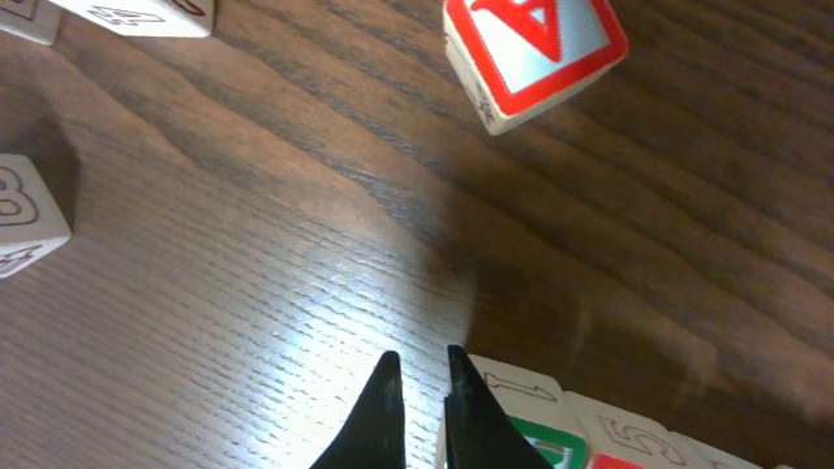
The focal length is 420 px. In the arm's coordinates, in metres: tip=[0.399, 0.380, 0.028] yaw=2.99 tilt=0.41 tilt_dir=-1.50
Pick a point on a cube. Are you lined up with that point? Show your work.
Cube: pixel (531, 47)
Where the gripper would land: (423, 346)
Offset right in the picture ~ 0.024 m
Offset up in the picture ~ 0.073 m
Picture right, in the arm's axes = (cos(yaw), sin(yaw)) = (cos(2.99), sin(2.99)) = (-0.989, 0.151)
Picture up, in the arm's axes = (-sin(yaw), cos(yaw)) = (-0.151, -0.989)
Move = offset right * picture right + offset up * picture up = 0.024 * (-0.989, 0.151) + 0.073 * (-0.151, -0.989) = (-0.035, -0.069) m
New position = tip + move = (0.399, 0.380) + (-0.035, -0.069) = (0.364, 0.311) m
Length of the move = sqrt((-0.035)**2 + (-0.069)**2) = 0.077 m
Lined up (within 0.02 m)? 0.077 >= 0.02, so no
